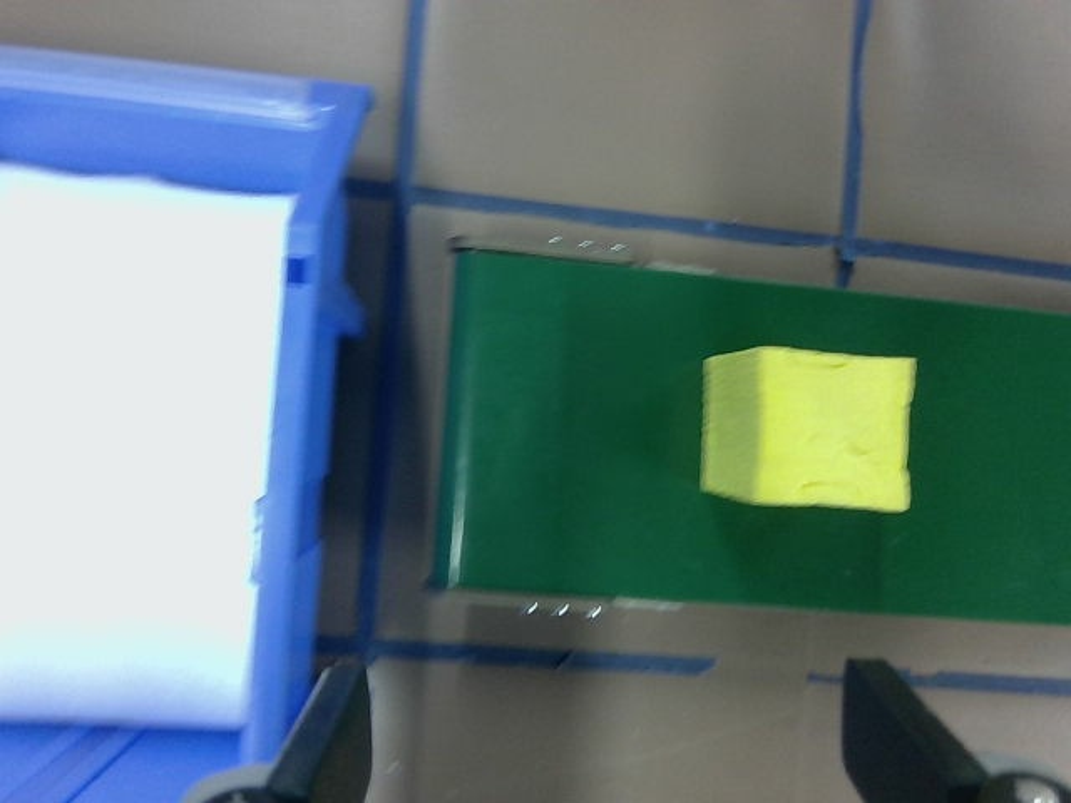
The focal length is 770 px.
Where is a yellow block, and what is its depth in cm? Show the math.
Position in the image: (805, 427)
Opposite edges: (704, 422), (907, 433)
Span in pixels = sqrt((907 - 704)**2 + (433 - 422)**2) = 203 px
Actual span ~ 8.0 cm
Depth = focal length * actual span / span in pixels = 770 * 8.0 / 203 = 30.3 cm
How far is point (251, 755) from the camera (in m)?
0.25
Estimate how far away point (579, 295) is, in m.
0.33
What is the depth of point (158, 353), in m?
0.35
